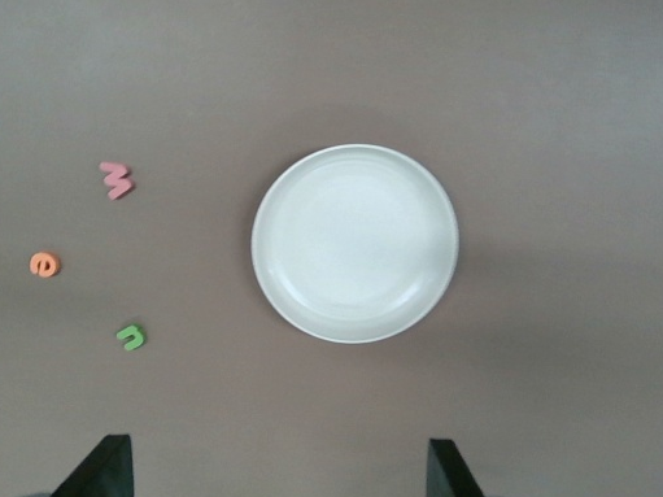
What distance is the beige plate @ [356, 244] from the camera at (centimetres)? 50.8 centimetres.
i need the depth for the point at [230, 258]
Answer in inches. 20.2 inches.
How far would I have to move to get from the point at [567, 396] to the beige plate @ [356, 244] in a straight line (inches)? 11.7 inches.
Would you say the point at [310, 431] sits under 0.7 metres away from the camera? Yes.
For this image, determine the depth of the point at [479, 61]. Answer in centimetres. 47.8 centimetres.
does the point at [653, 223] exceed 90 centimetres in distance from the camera No.
